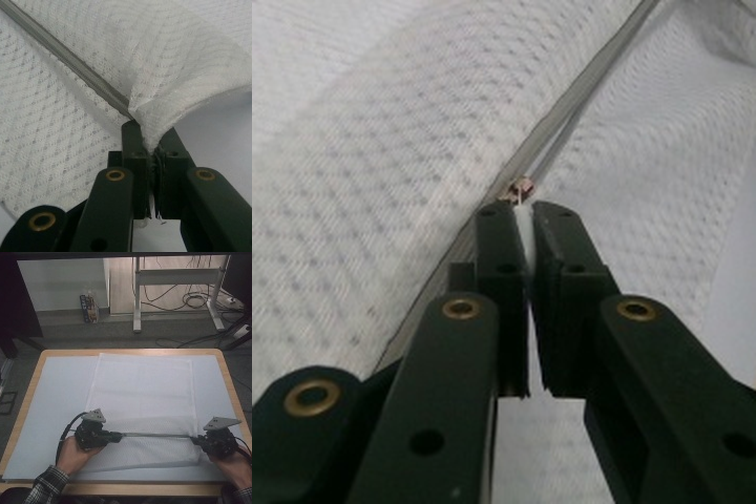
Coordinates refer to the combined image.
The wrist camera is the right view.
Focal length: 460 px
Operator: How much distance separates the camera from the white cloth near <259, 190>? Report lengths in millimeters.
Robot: 144
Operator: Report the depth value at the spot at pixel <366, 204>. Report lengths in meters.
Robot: 0.135
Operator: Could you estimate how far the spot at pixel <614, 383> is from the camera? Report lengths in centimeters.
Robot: 7.4
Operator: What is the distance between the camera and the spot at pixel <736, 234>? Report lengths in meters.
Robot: 0.219
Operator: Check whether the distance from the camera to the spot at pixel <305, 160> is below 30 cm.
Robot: yep
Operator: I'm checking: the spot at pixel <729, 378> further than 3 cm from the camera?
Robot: yep
